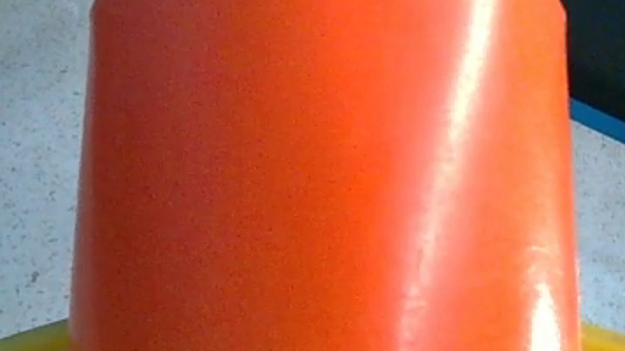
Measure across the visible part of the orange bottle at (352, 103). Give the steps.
Real size ≈ 4.5 cm
Edge pixels: (90, 98), (567, 108)
Size in the image = √((567 − 90)² + (108 − 98)²) = 477 px
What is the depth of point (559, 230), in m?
0.06
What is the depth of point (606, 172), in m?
0.58
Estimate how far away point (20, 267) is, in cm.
37.3
